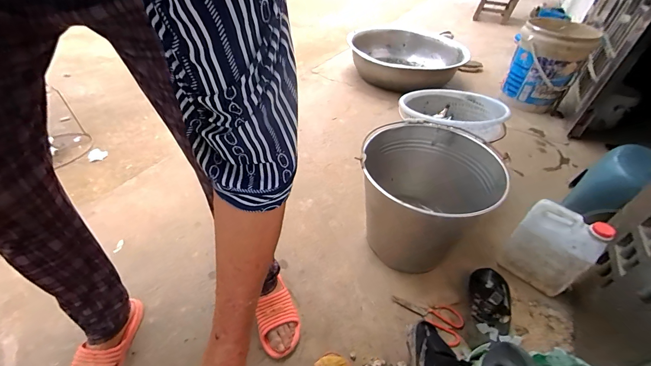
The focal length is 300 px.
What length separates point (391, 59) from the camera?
178.0 centimetres

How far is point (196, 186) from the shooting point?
95.2 centimetres

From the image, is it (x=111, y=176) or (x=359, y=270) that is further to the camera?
(x=111, y=176)

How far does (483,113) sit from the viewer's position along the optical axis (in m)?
0.930

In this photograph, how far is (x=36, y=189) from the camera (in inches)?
15.79

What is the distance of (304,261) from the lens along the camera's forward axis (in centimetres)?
81.1

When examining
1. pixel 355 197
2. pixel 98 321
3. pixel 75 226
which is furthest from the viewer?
pixel 355 197

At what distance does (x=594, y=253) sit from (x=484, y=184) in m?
0.256

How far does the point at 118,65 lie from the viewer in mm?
1841

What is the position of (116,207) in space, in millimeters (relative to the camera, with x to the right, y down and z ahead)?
(-637, 73, 917)

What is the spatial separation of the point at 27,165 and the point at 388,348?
69.9 cm

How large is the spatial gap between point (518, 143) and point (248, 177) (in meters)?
1.422

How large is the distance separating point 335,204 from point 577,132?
1.226m

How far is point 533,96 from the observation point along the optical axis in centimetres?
140.3

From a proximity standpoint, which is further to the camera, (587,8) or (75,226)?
(587,8)

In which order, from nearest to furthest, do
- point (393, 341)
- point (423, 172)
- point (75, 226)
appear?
1. point (75, 226)
2. point (393, 341)
3. point (423, 172)

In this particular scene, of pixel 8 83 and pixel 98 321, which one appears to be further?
pixel 98 321

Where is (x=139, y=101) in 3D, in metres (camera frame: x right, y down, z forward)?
(-0.935, -0.410, 1.515)

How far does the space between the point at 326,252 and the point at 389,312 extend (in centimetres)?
22.0

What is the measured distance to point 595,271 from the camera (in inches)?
28.54

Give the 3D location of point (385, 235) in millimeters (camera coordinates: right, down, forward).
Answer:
(148, 131, 742)

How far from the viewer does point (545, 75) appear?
4.385 ft

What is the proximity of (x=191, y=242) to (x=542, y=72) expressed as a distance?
1575 millimetres
